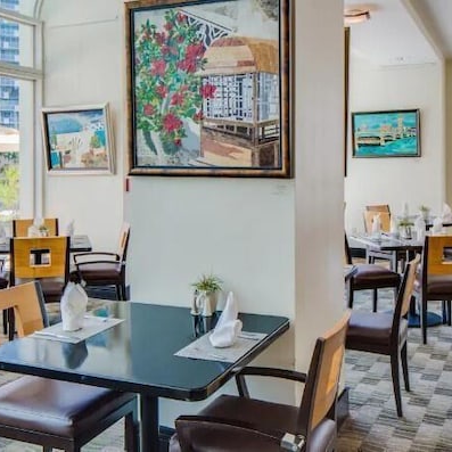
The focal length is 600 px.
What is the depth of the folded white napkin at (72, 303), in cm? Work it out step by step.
Edge pixels: (77, 283), (69, 331)
Real size ≈ 20.9 cm
Apparent size = √((77 − 69)² + (331 − 283)²) = 49 px
Depth = focal length × real size / apparent size = 600 × 20.9 / 49 = 255.9 cm
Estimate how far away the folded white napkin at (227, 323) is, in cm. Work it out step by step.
Edge pixels: (234, 294), (211, 345)
Real size ≈ 21.4 cm
Apparent size = √((234 − 211)² + (345 − 294)²) = 56 px
Depth = focal length × real size / apparent size = 600 × 21.4 / 56 = 229.3 cm
